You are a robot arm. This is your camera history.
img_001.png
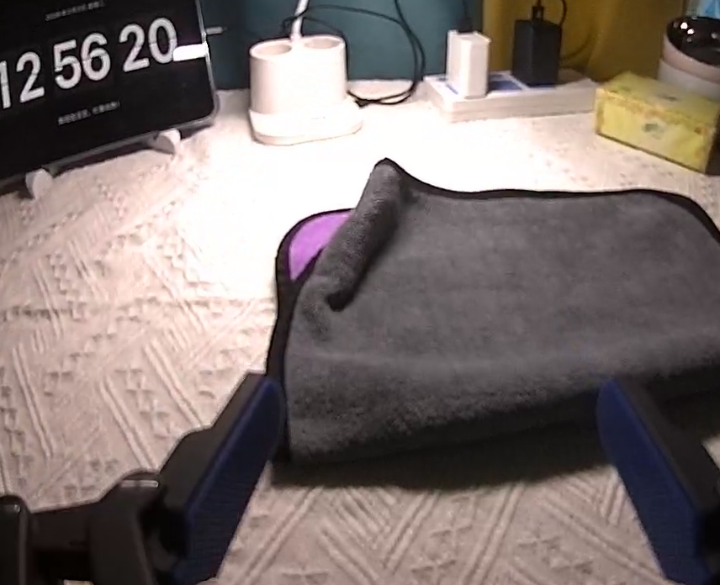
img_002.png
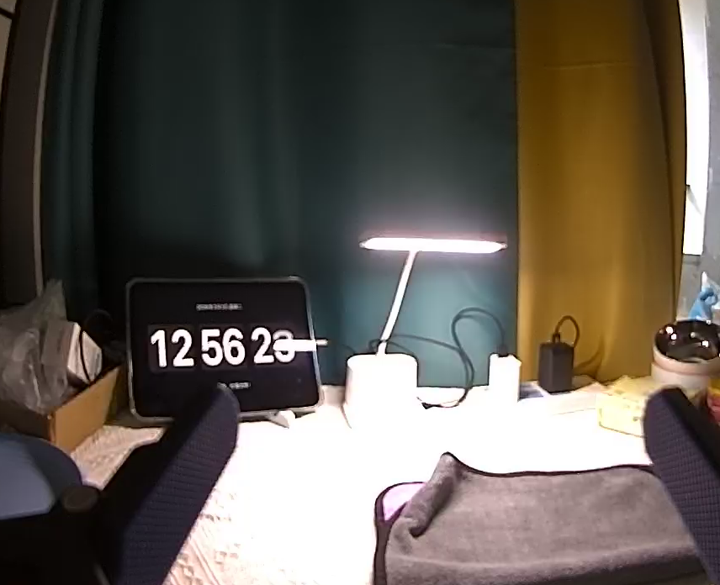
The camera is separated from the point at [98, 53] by 61.2 centimeters.
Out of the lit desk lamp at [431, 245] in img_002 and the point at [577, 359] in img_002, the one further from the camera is the point at [577, 359] in img_002.
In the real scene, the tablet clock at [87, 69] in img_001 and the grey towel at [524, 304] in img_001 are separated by 42.7 centimeters, point to point.
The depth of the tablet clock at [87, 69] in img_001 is 39.9 centimeters.
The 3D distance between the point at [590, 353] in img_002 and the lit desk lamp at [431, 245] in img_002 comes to 36.6 centimeters.
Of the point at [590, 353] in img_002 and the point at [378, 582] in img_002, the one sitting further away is the point at [590, 353] in img_002.
